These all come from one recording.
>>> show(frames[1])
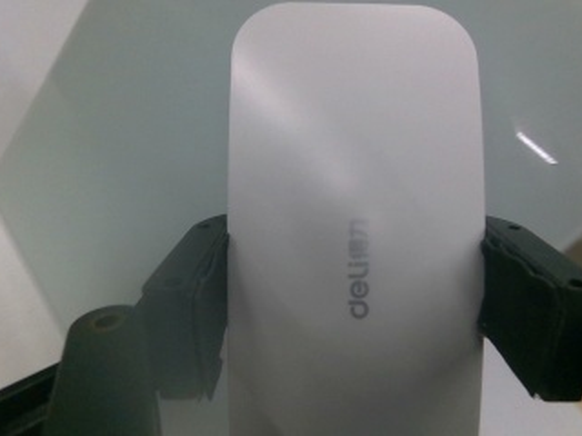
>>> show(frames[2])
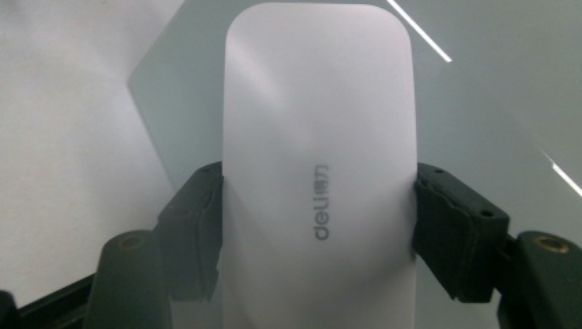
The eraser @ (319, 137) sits 88 millimeters from the camera.
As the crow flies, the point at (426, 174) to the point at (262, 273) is 56 millimeters.
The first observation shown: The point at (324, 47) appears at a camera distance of 93 millimeters.
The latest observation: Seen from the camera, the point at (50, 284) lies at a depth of 127 millimeters.
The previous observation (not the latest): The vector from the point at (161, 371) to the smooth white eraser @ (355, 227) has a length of 47 millimeters.
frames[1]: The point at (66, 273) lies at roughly 203 millimeters from the camera.
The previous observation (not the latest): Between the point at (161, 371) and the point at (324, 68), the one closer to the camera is the point at (161, 371).
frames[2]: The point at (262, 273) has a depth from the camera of 86 millimeters.
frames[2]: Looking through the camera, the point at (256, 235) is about 87 millimeters away.
